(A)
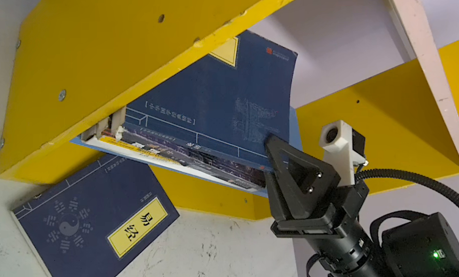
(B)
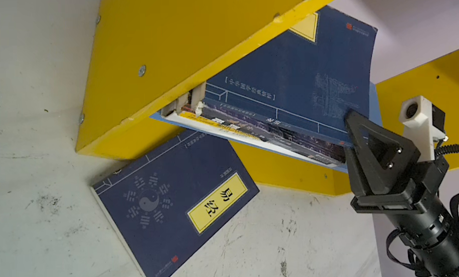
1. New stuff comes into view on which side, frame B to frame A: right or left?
right
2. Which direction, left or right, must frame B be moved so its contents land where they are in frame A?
left
